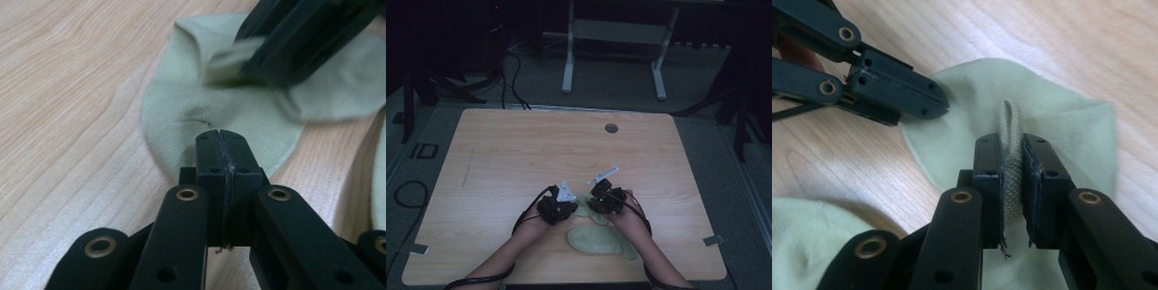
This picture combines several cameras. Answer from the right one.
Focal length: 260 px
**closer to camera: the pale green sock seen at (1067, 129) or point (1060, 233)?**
point (1060, 233)

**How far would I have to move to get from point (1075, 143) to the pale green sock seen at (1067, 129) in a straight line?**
0.7 cm

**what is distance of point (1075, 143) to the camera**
10.6 cm

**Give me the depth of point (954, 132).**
12.0 cm

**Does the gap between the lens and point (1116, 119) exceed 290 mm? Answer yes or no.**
no

